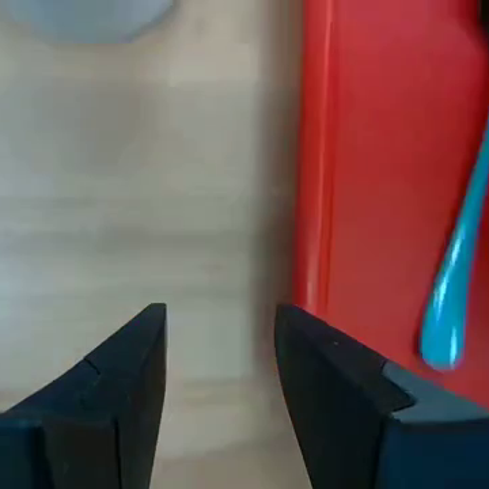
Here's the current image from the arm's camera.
Sideways move to line up with the spoon @ (466, 232), please. (in centimeters) No need to be exact. Use signs: + is left.
Answer: -11
Tell me the along-axis distance from the gripper's tips to the spoon @ (466, 232). (in centimeters) No need to be exact.
Answer: 9
